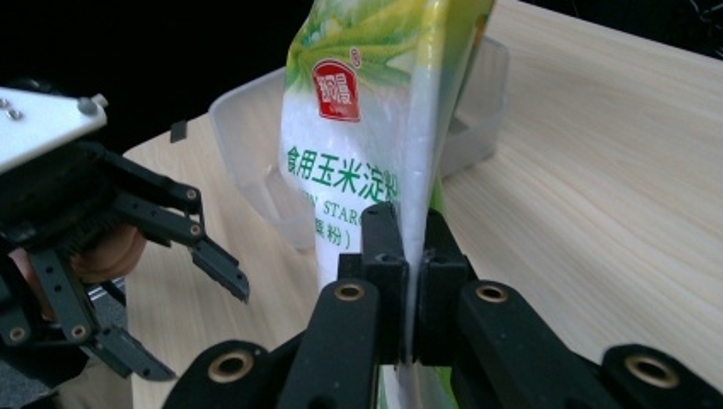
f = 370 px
**Question:** What distance is the bag at (367, 128) from the camera at, in mm? Just the number.
**Answer:** 122

**Question:** Given 300 millimeters, is the spot at pixel (28, 283) nearer the camera than that?
**Answer:** yes

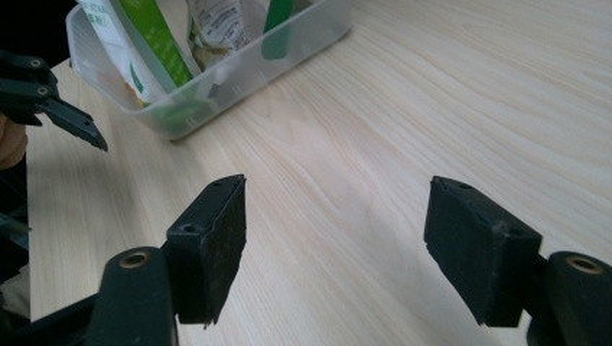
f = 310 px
**Question:** What distance is the spot at pixel (295, 117) from the camera at, in mm? Just the number.
**Answer:** 269

**Question:** Given 600 millimeters, is the spot at pixel (147, 221) nearer the camera than that?
**Answer:** yes

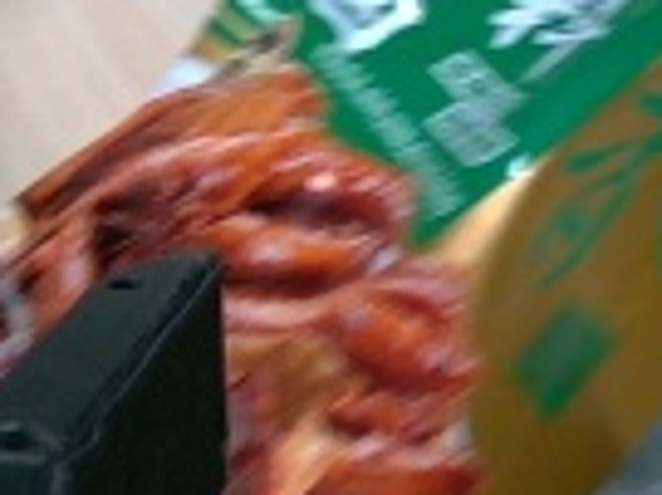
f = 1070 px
**Question:** What distance is the pouch at (576, 120) from the camera at, in mm? Just the number.
**Answer:** 166

**Question:** Given 80 millimeters, is the spot at pixel (487, 394) nearer the camera than that?
**Answer:** no

